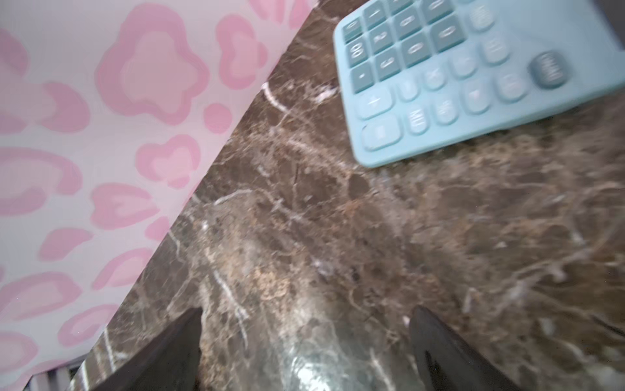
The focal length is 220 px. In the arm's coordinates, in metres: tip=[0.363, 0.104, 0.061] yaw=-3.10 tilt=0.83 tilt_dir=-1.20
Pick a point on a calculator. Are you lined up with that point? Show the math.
Calculator: at (457, 84)
Spot straight below the gripper: (331, 302)
Error right in the picture ≈ 0.081 m
Error up in the picture ≈ 0.107 m
Picture right, in the arm's axes = (cos(yaw), sin(yaw)) = (cos(-3.10), sin(-3.10)) = (-0.999, -0.042)
Picture up, in the arm's axes = (-sin(yaw), cos(yaw)) = (0.042, -0.999)
Move = error right · picture right + error up · picture up = 0.081 · (-0.999, -0.042) + 0.107 · (0.042, -0.999) = (-0.076, -0.110) m
Target = tip + move = (0.363, 0.104) + (-0.076, -0.110) = (0.287, -0.006) m
Length of the move = √((-0.076)² + (-0.110)²) = 0.134 m
Lined up (within 0.02 m)? 0.134 ≥ 0.02, so no
